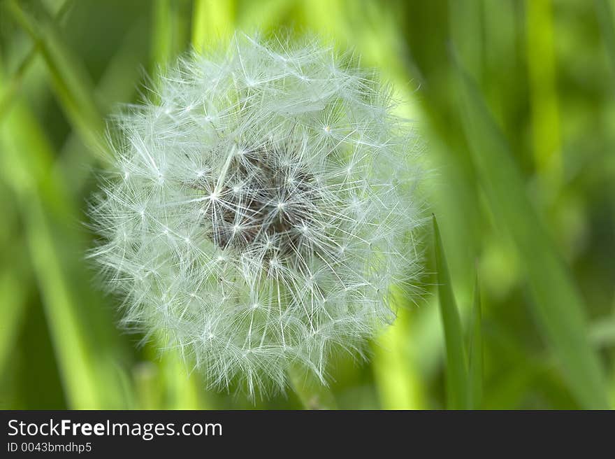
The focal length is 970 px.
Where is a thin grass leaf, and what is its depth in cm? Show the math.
Position in the image: (534, 251)
Edges: (453, 58), (598, 405)
Size in the image = √((598 − 453)² + (405 − 58)²) = 376 px
Real size ≈ 5.1 cm
Depth = focal length × real size / size in the image = 970 × 5.1 / 376 = 13.2 cm
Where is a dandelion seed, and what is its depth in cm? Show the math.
Position in the image: (261, 211)
Edges: (216, 385), (303, 43)
Size in the image = √((303 − 216)² + (385 − 43)²) = 353 px
Real size ≈ 4.5 cm
Depth = focal length × real size / size in the image = 970 × 4.5 / 353 = 12.4 cm
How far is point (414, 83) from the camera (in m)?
0.16
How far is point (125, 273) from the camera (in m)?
0.13
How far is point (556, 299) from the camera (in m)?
0.13
